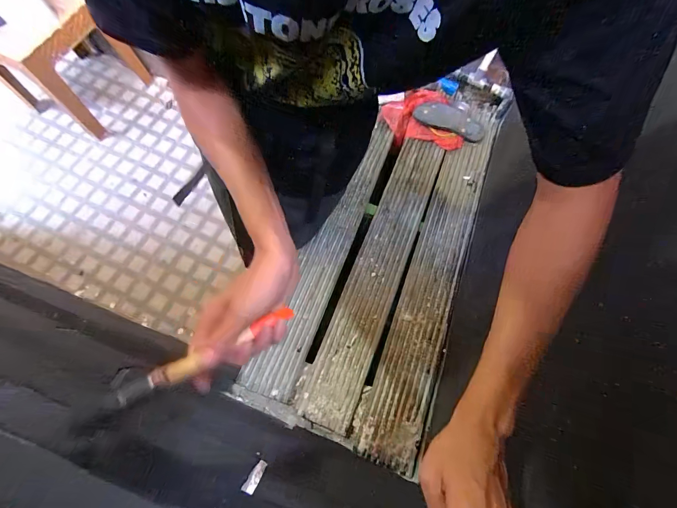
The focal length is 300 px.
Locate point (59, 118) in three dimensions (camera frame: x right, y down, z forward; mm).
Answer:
(-1553, -753, 1671)

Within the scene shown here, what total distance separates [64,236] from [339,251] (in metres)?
1.391

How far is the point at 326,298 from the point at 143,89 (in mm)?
1880

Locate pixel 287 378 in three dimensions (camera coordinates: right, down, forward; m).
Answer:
(-0.130, 0.315, 0.758)

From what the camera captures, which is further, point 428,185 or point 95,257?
point 95,257

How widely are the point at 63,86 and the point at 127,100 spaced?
1.258 feet

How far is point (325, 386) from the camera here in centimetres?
74.8

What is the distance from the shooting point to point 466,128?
3.289 ft

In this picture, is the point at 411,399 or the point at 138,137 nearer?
the point at 411,399

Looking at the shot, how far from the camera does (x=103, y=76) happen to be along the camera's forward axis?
178.9 cm

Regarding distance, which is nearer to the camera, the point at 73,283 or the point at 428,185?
the point at 428,185

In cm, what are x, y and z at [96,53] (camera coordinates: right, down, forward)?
(-145.7, -120.7, 180.3)

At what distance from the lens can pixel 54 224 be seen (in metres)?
1.424

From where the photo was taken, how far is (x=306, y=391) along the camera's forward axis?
29.42 inches

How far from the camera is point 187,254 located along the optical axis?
4.630ft

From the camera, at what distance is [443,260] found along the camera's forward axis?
2.785 ft

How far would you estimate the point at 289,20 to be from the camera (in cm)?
21.5

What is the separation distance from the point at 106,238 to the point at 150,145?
587 millimetres

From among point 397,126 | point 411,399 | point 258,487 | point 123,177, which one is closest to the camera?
point 258,487

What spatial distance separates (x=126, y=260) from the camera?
4.573 ft

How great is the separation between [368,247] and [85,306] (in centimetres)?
127.0

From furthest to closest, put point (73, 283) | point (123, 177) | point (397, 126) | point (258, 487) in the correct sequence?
1. point (123, 177)
2. point (73, 283)
3. point (397, 126)
4. point (258, 487)

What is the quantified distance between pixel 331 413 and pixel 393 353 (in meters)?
0.210
